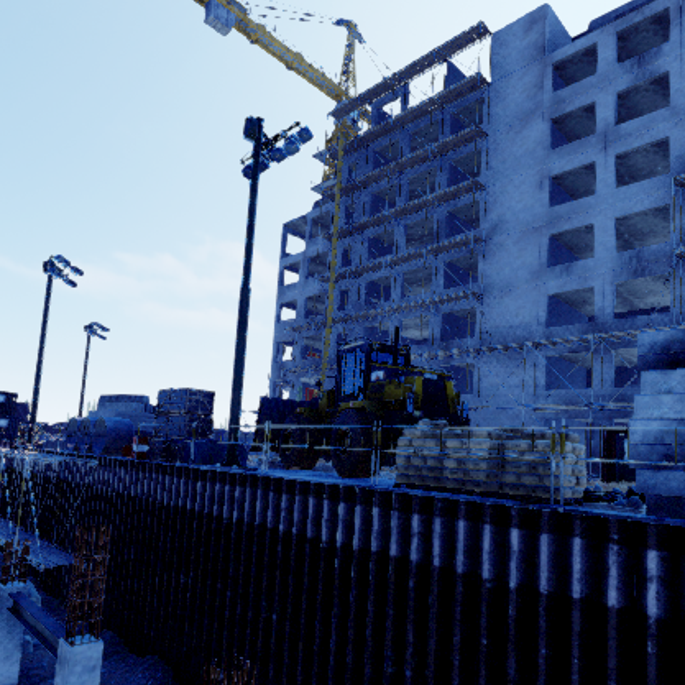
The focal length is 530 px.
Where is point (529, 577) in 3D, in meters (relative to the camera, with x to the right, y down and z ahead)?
(3.02, 3.81, 8.10)

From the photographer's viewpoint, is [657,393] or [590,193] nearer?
[657,393]

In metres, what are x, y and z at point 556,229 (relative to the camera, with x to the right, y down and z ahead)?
(13.73, -7.06, 34.89)

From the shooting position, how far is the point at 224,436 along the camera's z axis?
49.0 metres

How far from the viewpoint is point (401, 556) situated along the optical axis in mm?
9826

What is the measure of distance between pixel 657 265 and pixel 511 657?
2827 centimetres

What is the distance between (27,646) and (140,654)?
378 cm

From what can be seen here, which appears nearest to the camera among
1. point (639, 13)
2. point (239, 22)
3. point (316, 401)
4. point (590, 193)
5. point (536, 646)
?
point (536, 646)

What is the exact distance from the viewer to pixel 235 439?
15.8 metres

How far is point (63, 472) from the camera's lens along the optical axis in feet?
77.1

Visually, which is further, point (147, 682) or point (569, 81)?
point (569, 81)

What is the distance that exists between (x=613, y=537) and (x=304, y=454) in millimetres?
11258

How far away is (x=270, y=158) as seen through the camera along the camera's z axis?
63.6 feet

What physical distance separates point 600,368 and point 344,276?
23446 mm

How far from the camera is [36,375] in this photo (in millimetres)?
31448

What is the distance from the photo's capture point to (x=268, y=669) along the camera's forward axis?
1186 centimetres

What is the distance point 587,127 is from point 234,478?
36.3m

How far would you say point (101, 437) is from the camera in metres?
23.3

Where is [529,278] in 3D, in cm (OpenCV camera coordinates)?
(1236, -402, 3544)

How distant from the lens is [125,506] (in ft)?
60.5

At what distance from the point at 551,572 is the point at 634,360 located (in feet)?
106

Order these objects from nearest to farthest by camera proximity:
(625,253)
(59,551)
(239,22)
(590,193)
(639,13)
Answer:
1. (59,551)
2. (625,253)
3. (639,13)
4. (590,193)
5. (239,22)

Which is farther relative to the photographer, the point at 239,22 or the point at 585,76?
the point at 239,22
